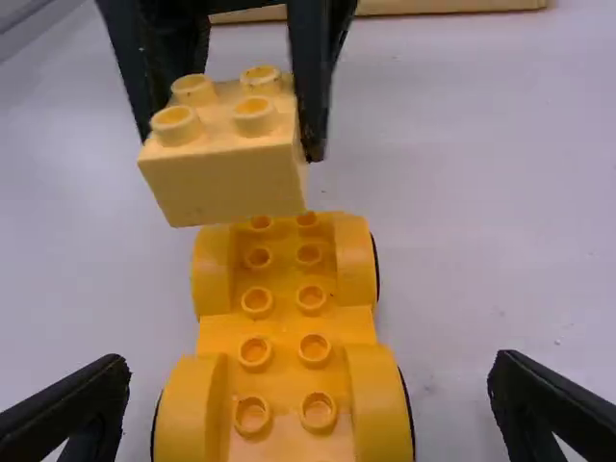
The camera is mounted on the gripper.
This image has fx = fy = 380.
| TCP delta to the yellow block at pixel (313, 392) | right by 0.0 centimetres, down by 0.2 centimetres, back by 0.4 centimetres |
